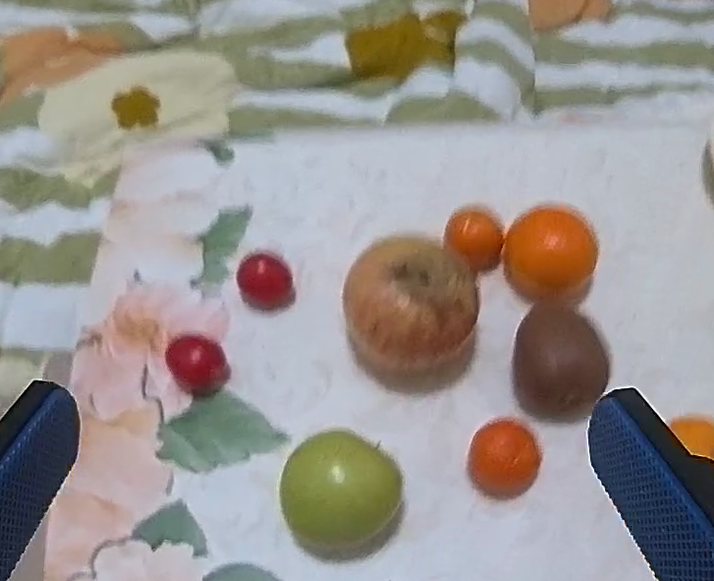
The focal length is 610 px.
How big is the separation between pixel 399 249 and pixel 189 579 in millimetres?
195

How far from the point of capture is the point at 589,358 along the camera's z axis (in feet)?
0.953

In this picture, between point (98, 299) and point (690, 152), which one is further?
point (690, 152)

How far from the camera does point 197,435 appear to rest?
307 mm

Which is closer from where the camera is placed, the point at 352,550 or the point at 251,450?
the point at 352,550

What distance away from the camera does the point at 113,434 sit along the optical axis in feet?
0.994

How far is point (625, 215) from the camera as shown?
0.397m

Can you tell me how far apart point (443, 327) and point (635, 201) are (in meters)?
0.216

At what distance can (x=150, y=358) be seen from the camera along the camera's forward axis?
1.092 feet

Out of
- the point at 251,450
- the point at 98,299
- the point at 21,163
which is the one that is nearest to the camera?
the point at 251,450

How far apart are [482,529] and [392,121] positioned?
0.511 meters

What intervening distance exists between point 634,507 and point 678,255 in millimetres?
332

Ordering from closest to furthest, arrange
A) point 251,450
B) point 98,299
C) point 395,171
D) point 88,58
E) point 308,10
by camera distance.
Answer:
point 251,450 < point 98,299 < point 395,171 < point 88,58 < point 308,10

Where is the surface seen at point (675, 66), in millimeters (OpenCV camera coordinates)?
(516, -343, 826)

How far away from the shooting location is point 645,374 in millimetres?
322

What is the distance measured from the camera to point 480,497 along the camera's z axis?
28.6 centimetres

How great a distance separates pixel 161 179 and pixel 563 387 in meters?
0.307

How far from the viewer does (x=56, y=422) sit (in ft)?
0.327

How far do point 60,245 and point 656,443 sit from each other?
664 mm

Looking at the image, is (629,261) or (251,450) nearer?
(251,450)

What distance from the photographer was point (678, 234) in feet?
1.266

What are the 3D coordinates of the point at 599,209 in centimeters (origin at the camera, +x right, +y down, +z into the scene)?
(17.1, -5.3, 40.0)

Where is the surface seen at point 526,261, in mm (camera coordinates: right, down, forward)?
(97, -16, 338)
